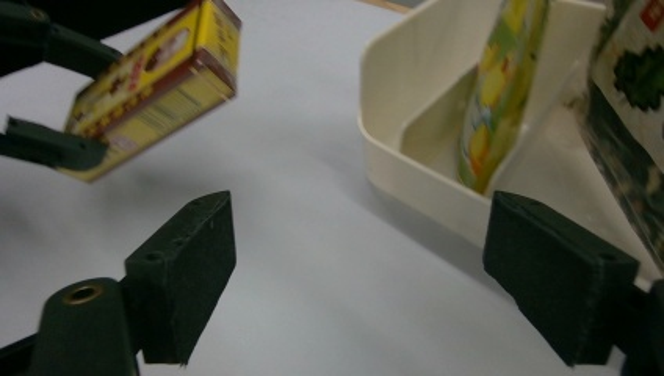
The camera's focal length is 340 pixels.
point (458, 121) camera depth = 23.8 centimetres.
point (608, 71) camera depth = 16.9 centimetres.
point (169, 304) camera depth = 6.3 centimetres.
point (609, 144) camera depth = 17.8 centimetres.
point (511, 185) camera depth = 22.9 centimetres.
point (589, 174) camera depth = 23.2 centimetres.
